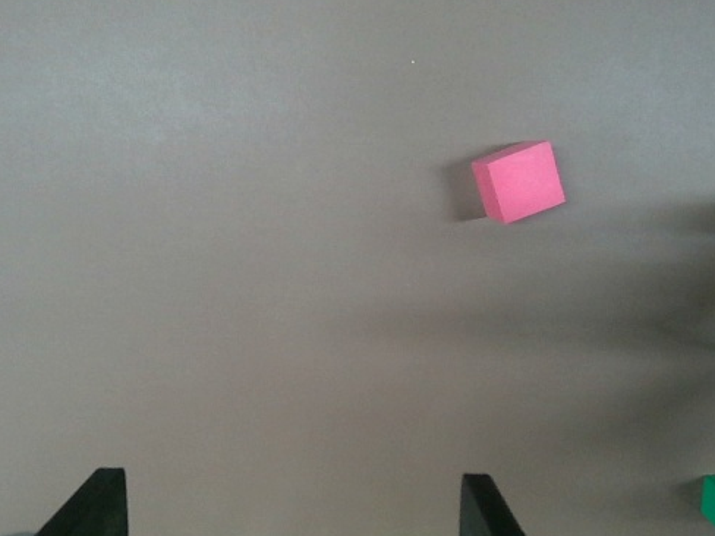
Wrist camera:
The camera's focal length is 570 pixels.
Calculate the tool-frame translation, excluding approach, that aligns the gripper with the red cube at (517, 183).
18.1 cm right / 12.9 cm up

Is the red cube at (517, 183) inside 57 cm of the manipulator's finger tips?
yes

